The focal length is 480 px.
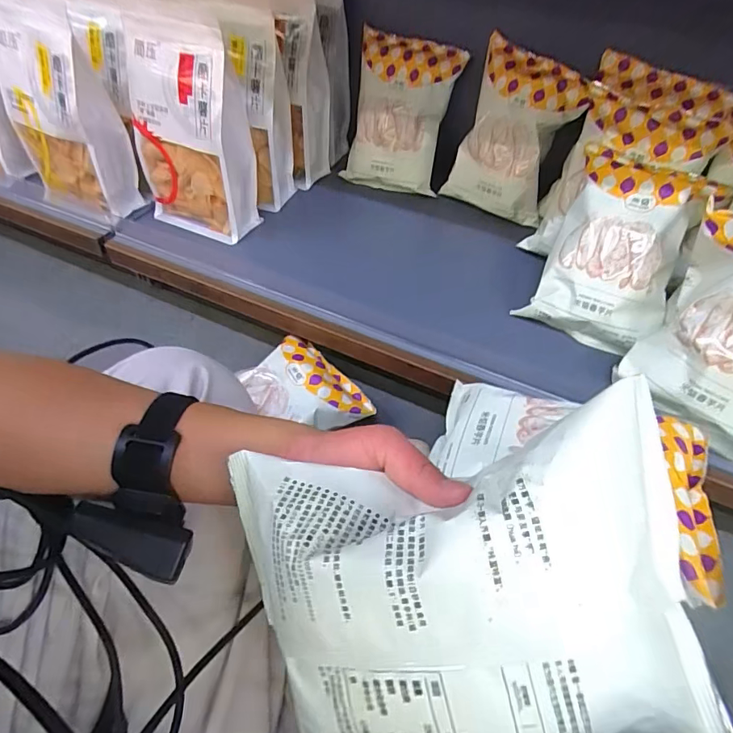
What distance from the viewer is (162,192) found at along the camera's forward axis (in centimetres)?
71.3

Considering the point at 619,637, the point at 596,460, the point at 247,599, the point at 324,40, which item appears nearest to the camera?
the point at 619,637

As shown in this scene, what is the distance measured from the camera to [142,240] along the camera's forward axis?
2.202 feet

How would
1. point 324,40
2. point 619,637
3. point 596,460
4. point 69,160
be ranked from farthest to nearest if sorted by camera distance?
point 324,40 → point 69,160 → point 596,460 → point 619,637

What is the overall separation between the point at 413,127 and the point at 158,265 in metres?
0.42

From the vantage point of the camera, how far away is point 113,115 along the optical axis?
2.213ft

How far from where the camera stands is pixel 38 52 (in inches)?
23.69

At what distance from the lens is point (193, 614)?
0.33 meters

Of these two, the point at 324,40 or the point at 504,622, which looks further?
the point at 324,40

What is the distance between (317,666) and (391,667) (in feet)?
0.13

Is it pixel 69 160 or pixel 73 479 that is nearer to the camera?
pixel 73 479

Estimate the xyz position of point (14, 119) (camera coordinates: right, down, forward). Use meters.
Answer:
(-0.494, -0.347, 0.670)

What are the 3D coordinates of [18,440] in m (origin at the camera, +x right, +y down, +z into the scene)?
(-0.200, 0.042, 0.273)

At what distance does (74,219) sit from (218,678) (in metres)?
0.68

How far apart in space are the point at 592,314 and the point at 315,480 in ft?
1.34

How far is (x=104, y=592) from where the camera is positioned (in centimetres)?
30.8

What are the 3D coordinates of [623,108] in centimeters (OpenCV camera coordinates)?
(29.5, -29.6, 54.6)

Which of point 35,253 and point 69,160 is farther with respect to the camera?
point 35,253

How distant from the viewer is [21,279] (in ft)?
2.93

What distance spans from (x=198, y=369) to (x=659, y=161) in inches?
21.33

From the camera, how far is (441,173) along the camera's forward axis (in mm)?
748

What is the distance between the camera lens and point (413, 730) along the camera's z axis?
0.20m

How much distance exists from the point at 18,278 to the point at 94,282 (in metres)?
0.19
